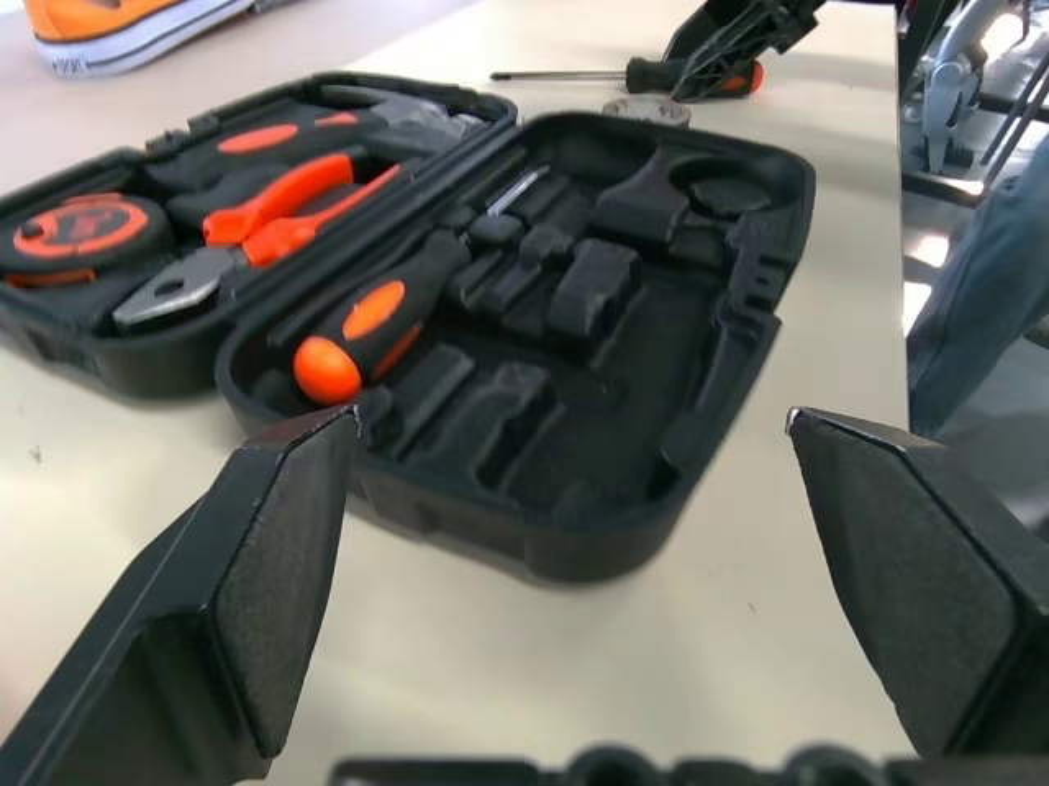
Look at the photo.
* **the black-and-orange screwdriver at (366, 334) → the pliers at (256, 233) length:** 0.080 meters
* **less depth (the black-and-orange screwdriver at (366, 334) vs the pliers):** the black-and-orange screwdriver
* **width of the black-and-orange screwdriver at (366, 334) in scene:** 0.024 meters
